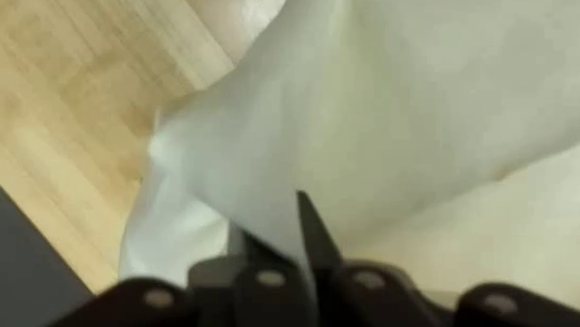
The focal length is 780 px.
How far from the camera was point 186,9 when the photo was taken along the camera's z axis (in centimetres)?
36.8

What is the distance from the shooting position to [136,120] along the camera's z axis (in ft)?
1.373

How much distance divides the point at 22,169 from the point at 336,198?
0.340 m

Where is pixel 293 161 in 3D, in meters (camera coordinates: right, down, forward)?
(0.000, 0.000, 0.165)

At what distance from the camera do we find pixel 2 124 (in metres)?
0.452

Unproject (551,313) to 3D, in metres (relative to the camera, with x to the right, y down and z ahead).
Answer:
(0.038, 0.022, 0.127)

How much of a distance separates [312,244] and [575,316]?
43 millimetres

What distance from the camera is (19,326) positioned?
2.478 metres

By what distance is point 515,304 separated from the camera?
127mm

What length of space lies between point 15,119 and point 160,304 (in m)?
0.363

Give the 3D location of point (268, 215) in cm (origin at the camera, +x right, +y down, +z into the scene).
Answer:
(-0.4, 1.0, 15.4)

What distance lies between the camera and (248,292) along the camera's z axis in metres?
0.124

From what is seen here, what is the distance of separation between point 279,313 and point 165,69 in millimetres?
289

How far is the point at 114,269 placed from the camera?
498mm

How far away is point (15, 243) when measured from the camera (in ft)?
7.333

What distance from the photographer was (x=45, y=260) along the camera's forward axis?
7.355 feet

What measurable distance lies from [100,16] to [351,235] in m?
0.249
